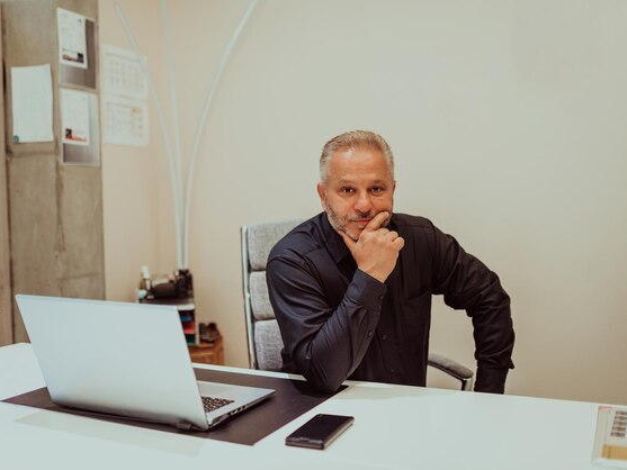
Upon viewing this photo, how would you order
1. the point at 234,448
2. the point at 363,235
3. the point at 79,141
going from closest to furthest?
the point at 234,448 → the point at 363,235 → the point at 79,141

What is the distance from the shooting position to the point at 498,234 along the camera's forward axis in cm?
271

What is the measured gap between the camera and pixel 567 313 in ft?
8.61

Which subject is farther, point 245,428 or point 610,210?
point 610,210

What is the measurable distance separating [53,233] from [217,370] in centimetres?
151

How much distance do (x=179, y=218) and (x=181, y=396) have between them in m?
2.24

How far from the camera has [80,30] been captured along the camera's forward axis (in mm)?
2935

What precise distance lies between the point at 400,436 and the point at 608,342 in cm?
174

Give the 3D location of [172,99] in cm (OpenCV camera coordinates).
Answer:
(-74, -71, 336)

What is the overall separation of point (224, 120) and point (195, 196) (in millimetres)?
437

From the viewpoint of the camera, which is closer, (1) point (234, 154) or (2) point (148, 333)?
(2) point (148, 333)

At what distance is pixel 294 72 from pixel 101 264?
4.35 ft

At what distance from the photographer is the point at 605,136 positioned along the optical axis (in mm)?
2509

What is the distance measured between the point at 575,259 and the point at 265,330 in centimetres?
133

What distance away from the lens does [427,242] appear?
1915mm

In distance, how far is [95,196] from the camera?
3.06 meters

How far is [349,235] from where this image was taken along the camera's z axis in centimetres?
174

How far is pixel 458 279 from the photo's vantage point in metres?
1.92

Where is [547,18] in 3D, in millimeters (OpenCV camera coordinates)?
(942, -872, 2567)

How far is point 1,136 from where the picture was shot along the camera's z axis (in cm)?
285

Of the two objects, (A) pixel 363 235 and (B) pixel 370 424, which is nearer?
(B) pixel 370 424

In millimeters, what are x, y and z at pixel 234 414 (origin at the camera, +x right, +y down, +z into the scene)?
(-163, 372, 1319)

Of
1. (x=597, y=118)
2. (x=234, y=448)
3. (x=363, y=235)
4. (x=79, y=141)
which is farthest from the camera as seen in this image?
(x=79, y=141)
